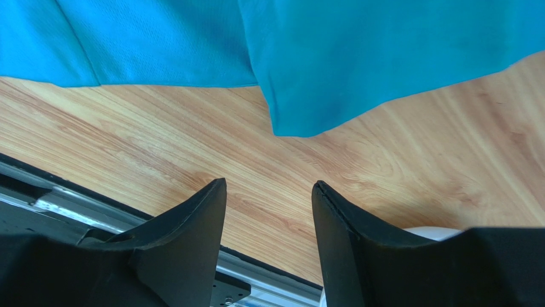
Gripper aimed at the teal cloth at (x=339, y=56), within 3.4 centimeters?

no

